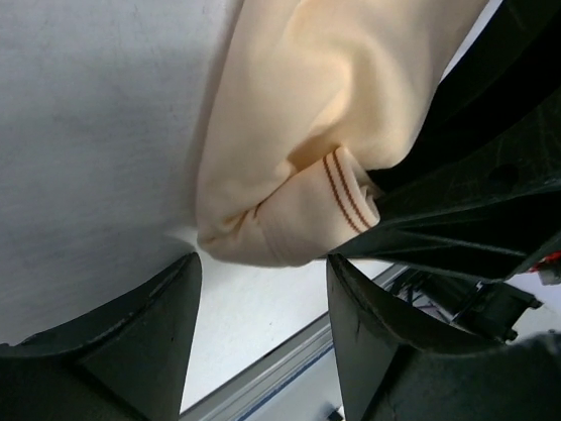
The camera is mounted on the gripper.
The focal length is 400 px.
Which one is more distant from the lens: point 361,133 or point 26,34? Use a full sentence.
Between point 361,133 and point 26,34, the greater distance from the camera belongs to point 361,133.

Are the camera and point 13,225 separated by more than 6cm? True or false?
true

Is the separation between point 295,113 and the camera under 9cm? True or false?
false

